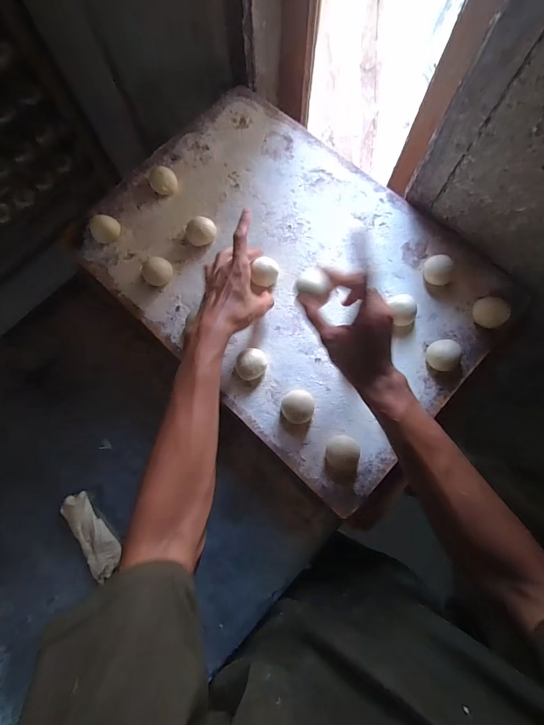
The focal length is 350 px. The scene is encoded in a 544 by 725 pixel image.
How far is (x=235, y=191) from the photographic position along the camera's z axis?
563 millimetres

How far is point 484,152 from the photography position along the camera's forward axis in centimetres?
42.6

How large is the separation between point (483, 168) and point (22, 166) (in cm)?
159.3

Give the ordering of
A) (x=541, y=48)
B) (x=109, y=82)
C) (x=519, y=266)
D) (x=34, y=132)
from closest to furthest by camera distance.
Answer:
(x=541, y=48), (x=519, y=266), (x=109, y=82), (x=34, y=132)

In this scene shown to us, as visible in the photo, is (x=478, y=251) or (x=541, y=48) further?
(x=478, y=251)

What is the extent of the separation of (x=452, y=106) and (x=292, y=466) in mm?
489

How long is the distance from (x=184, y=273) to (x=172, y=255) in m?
0.04

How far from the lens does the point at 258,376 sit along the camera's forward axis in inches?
18.93

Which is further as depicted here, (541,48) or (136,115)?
(136,115)

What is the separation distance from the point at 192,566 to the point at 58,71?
5.404ft

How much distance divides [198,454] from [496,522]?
11.92 inches

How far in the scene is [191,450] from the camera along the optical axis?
0.36 metres

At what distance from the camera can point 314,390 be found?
0.49 m

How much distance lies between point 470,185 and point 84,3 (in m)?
1.00

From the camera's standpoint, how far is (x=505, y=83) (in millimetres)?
364

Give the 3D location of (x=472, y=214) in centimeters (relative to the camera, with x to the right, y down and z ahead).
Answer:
(28.7, -21.1, 49.5)

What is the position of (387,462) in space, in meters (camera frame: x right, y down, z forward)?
(0.153, 0.133, 0.460)

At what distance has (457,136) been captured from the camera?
434 millimetres

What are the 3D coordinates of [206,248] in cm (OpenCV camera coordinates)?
(-10.2, -17.8, 54.2)

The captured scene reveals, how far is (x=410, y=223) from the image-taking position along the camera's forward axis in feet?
1.78

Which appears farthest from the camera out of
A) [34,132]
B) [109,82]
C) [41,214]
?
[41,214]

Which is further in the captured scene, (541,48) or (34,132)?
(34,132)

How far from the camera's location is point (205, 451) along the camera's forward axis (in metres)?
0.36
